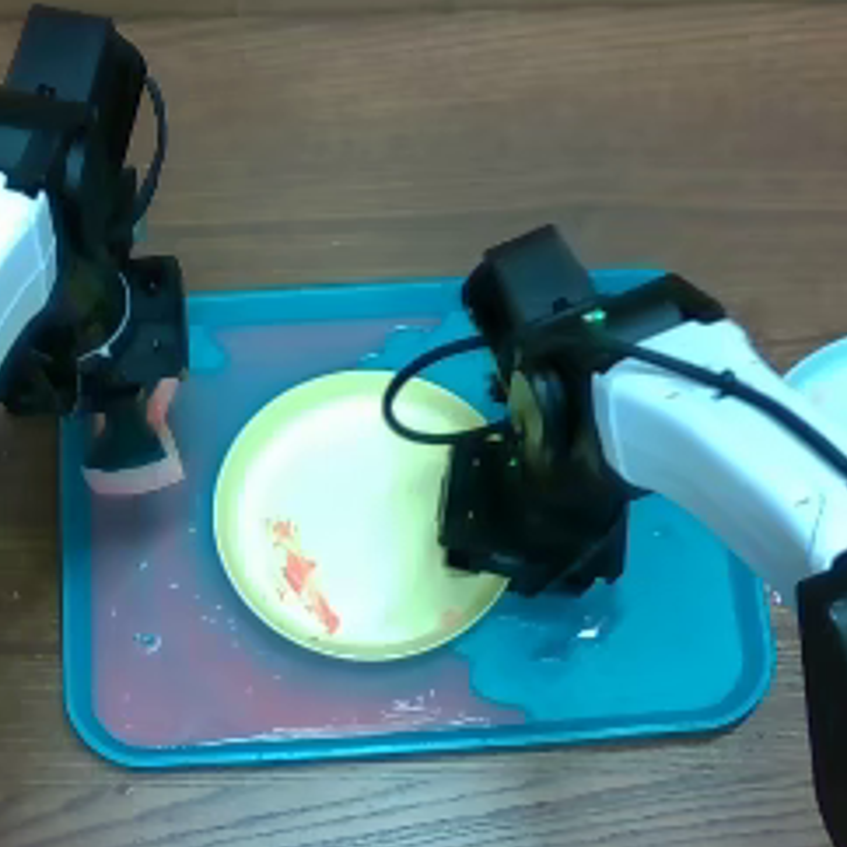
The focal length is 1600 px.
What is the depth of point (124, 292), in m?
0.763
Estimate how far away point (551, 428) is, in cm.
70.7
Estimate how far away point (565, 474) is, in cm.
77.1
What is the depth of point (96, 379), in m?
0.783
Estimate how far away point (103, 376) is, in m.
0.783
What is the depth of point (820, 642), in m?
0.516
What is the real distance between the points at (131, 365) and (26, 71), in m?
0.152
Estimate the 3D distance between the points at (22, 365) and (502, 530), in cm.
26.2
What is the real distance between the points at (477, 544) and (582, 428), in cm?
14.8
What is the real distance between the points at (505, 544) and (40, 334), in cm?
26.8
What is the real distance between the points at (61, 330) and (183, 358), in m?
0.067
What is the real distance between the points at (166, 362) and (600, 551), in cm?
25.3
